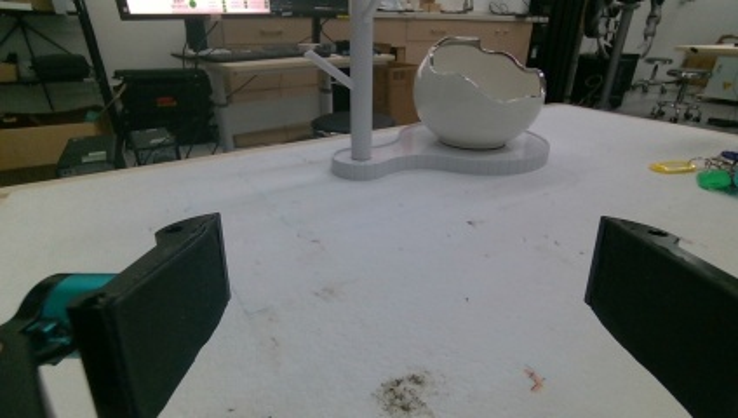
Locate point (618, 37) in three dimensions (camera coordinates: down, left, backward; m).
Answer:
(-1.376, -2.033, -3.021)

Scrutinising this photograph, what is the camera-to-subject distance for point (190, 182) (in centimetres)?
34.7

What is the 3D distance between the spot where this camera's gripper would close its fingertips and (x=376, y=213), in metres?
0.180

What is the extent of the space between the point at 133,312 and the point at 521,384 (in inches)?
5.90

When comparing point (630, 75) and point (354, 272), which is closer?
point (354, 272)

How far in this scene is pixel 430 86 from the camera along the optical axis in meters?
0.370

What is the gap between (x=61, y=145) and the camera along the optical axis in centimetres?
193.1

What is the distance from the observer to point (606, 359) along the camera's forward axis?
166mm

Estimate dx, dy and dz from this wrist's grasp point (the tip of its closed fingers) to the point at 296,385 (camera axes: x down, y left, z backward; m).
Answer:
(0.065, 0.039, -0.039)

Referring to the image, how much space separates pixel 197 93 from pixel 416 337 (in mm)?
2325

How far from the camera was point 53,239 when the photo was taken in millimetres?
248

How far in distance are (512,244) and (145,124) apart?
8.061 ft

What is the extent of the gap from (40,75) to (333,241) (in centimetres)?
294.1

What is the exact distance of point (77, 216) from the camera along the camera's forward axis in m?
0.278

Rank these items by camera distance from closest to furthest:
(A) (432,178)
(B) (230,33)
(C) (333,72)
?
(C) (333,72), (A) (432,178), (B) (230,33)

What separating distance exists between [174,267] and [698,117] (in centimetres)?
474.3

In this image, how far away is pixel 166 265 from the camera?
6.6cm

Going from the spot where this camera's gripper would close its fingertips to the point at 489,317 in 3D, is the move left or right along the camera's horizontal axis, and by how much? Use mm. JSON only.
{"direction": "right", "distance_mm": 51}

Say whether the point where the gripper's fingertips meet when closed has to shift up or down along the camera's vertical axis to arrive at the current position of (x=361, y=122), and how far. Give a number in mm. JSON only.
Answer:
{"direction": "up", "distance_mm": 86}

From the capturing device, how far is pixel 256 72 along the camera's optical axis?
1.315 m

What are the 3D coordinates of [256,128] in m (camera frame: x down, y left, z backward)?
(-0.394, 0.548, -1.863)

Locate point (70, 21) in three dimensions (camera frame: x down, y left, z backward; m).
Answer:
(-1.226, 1.959, -2.467)

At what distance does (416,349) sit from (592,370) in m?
0.075

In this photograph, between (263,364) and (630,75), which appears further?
(630,75)

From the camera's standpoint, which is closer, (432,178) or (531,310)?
(531,310)

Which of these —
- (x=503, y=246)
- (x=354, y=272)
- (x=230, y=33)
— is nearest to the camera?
(x=354, y=272)

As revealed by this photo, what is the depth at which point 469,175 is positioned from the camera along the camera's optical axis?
0.371 meters
